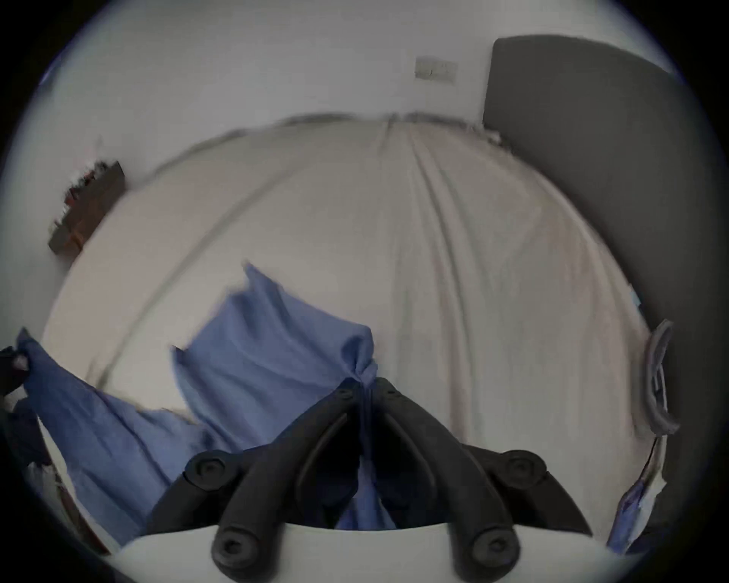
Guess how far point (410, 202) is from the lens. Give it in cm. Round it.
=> 34
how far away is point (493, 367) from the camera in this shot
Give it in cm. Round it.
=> 18
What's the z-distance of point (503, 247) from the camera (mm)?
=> 273
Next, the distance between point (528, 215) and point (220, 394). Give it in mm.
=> 548
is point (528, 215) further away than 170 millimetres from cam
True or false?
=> True.
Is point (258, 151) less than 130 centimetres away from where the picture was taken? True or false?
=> True.
